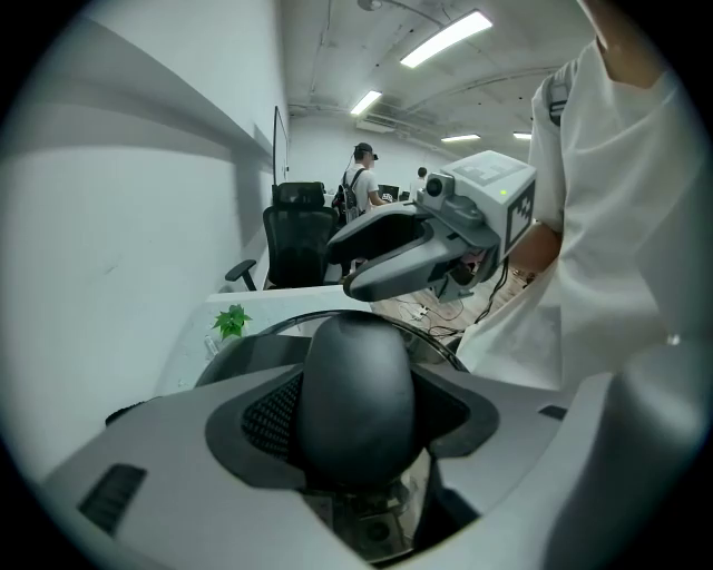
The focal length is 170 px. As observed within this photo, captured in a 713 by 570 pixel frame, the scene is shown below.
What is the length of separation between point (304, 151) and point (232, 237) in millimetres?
3952

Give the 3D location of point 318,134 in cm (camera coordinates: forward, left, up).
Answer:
(338.3, 94.4, 380.0)

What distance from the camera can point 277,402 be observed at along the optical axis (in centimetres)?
7.2

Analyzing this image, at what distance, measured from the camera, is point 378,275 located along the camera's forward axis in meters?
0.11

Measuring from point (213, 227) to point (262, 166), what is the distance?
1.47m

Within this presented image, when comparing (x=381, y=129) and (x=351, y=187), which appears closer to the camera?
(x=351, y=187)

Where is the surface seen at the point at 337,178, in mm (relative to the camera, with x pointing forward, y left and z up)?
(3923, 473, 2717)

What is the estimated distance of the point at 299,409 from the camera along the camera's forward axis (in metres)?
0.08

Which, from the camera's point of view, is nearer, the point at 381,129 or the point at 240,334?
the point at 240,334

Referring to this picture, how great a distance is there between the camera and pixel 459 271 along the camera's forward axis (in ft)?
0.49

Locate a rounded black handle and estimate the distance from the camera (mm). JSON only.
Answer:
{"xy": [358, 389], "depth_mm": 85}

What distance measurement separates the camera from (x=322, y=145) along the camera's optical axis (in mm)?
3518

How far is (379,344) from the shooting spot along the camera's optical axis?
106 millimetres

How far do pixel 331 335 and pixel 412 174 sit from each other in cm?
566.0

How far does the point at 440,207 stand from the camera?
138mm

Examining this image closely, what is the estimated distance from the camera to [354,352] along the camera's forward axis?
0.10 metres

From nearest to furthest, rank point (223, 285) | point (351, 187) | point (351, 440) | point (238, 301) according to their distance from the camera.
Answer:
point (351, 440) → point (238, 301) → point (223, 285) → point (351, 187)

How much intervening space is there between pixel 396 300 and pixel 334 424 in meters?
1.84
